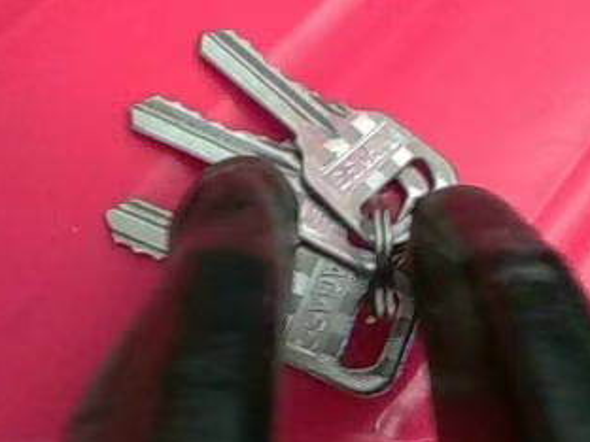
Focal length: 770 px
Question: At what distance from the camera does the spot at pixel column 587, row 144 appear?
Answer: 0.120 metres

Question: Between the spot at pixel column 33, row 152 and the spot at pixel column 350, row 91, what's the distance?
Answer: 0.052 metres

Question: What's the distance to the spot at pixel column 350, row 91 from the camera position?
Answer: 0.128 metres

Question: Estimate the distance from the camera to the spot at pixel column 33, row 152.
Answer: 0.109 metres

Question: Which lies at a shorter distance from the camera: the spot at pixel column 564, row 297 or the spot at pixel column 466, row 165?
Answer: the spot at pixel column 564, row 297

